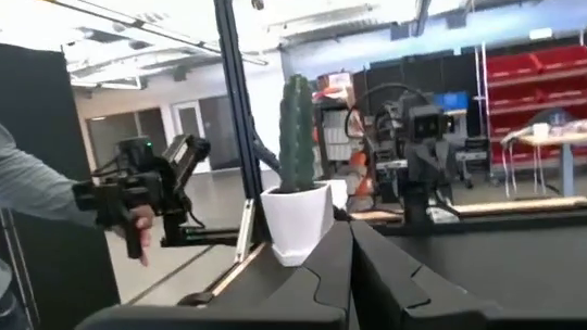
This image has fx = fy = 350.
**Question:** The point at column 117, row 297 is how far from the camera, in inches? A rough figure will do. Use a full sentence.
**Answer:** The camera is separated from the point at column 117, row 297 by 98 inches.

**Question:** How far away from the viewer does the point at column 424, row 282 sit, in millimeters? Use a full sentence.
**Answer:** Looking through the camera, the point at column 424, row 282 is about 64 millimeters away.

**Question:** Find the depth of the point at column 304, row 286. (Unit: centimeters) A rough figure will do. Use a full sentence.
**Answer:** The point at column 304, row 286 appears at a camera distance of 6 centimeters.

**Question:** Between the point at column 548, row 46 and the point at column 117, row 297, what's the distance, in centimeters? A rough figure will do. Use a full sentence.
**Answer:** Going straight from the point at column 548, row 46 to the point at column 117, row 297 covers 483 centimeters.

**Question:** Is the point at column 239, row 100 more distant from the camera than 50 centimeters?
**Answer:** yes

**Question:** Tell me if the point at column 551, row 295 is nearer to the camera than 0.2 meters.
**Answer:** no

